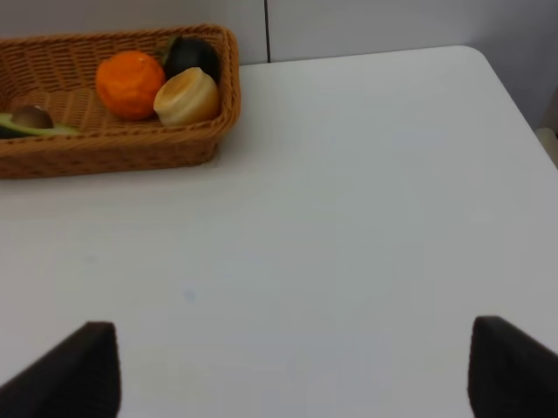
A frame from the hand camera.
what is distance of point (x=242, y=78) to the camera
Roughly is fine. 0.63 meters
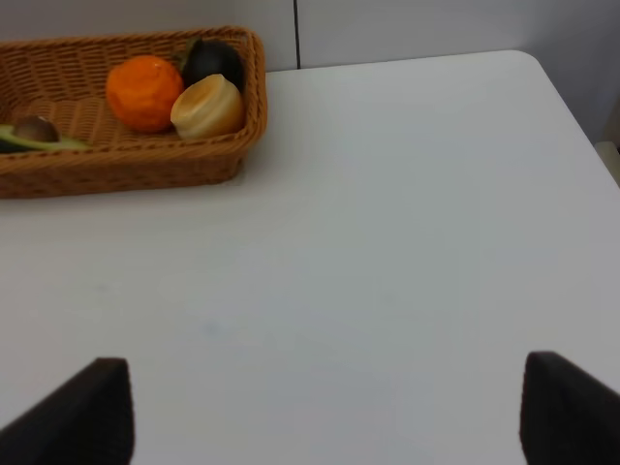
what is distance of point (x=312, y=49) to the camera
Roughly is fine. 0.63 meters
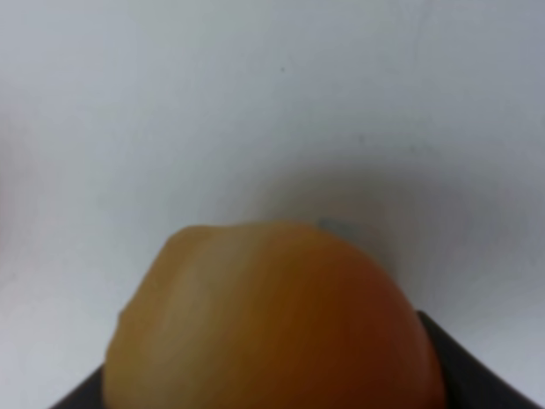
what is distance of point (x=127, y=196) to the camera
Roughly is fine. 0.13 meters
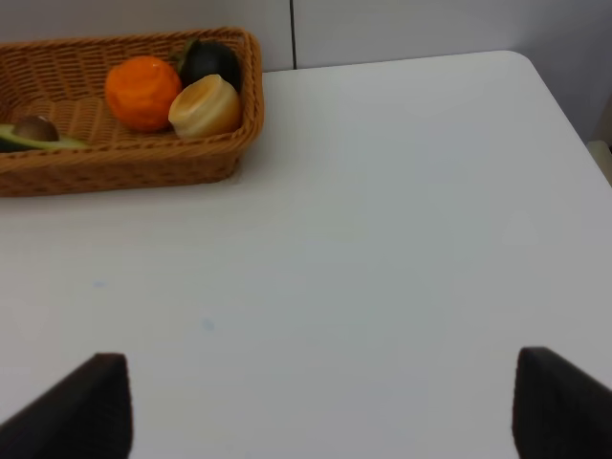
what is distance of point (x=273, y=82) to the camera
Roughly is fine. 0.63 meters
